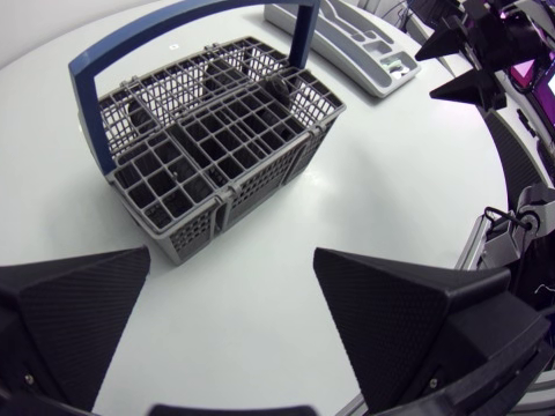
closer one (the spot at (290,270), the spot at (34,297)): the spot at (34,297)
closer one (the spot at (276,224), the spot at (385,366)): the spot at (385,366)
closer one (the spot at (213,108), the spot at (342,183)): the spot at (213,108)
depth of the spot at (408,49): 661 mm
